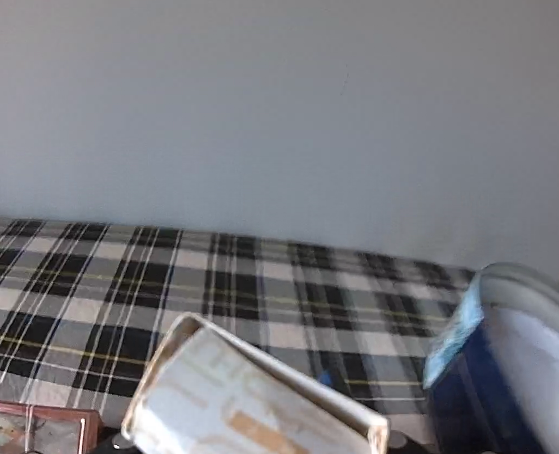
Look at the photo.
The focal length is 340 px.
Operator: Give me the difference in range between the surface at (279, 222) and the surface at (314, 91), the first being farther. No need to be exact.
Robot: Roughly 6 centimetres
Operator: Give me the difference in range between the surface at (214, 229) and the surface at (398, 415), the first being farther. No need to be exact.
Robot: Roughly 15 centimetres
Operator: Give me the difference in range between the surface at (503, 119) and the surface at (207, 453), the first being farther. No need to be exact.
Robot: Roughly 22 centimetres
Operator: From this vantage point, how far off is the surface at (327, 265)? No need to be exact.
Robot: Roughly 29 centimetres
